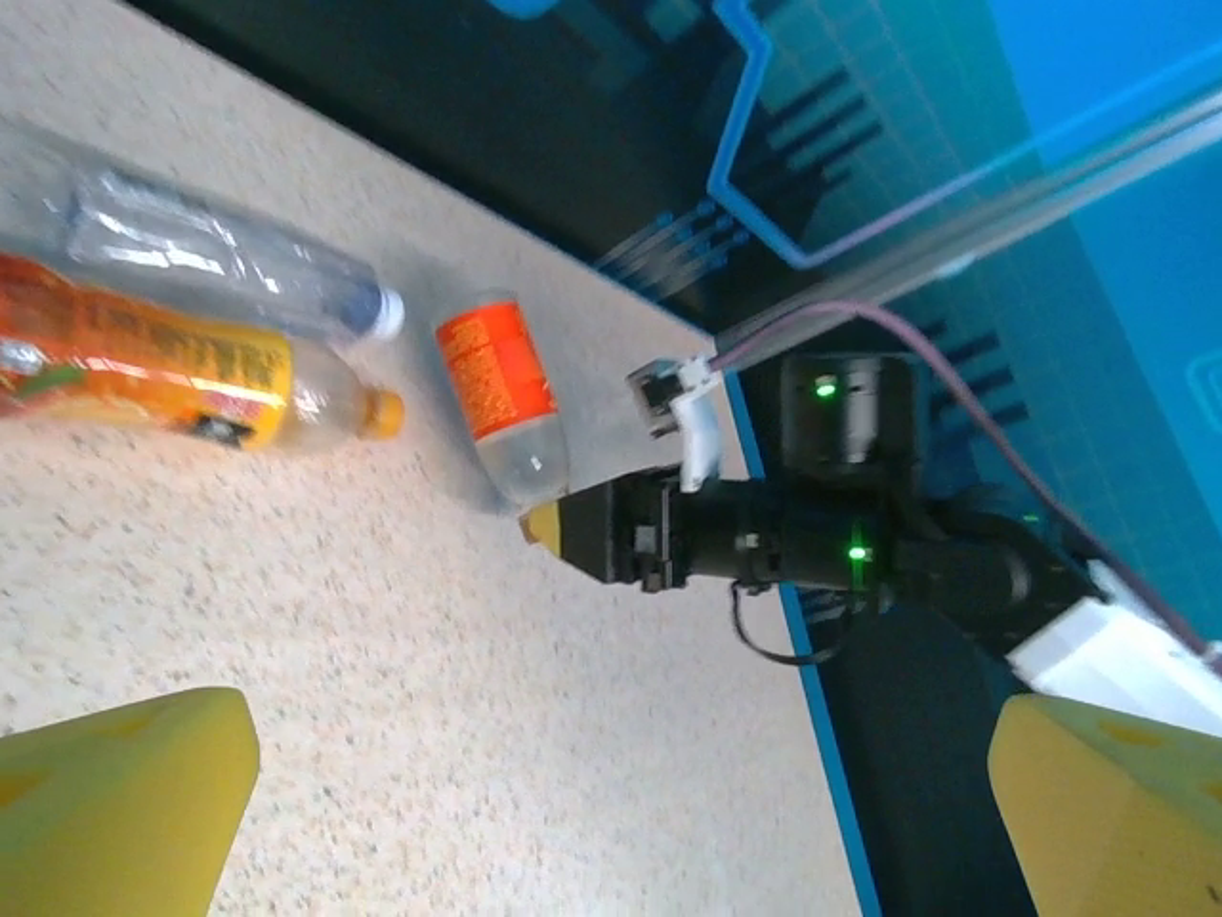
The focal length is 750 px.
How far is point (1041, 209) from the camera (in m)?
0.78
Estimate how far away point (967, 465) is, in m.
0.81
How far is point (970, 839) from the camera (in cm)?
74.4
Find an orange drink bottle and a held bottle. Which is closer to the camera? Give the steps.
Orange drink bottle: at (153, 363), depth ≈ 30.8 cm
Held bottle: at (501, 392), depth ≈ 45.4 cm
Compare the depths: 30.8 < 45.4
Closer: orange drink bottle
